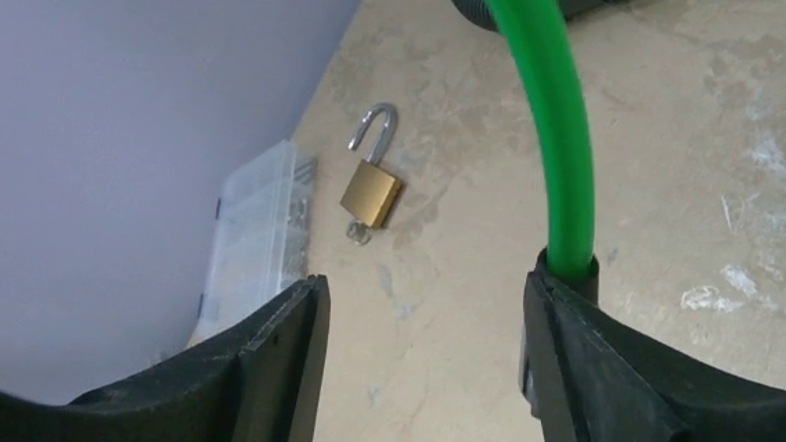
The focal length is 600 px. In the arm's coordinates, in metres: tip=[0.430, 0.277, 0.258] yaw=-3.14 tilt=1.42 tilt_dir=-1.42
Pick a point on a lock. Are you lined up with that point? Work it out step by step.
Lock: at (374, 187)
Spot straight below the gripper: (771, 430)
Error right in the picture ≈ -0.272 m
Error up in the picture ≈ 0.244 m
Picture right, in the arm's axes = (cos(yaw), sin(yaw)) = (cos(-3.14), sin(-3.14)) = (-1.000, -0.002)
Picture up, in the arm's axes = (-sin(yaw), cos(yaw)) = (0.002, -1.000)
Move = error right × picture right + error up × picture up = -0.272 × (-1.000, -0.002) + 0.244 × (0.002, -1.000) = (0.272, -0.243) m
Goal = tip + move = (0.430, 0.277) + (0.272, -0.243) = (0.702, 0.034) m
Distance to move = √(0.272² + (-0.243)²) = 0.365 m
Lined up (within 0.02 m)? 0.365 ≥ 0.02, so no
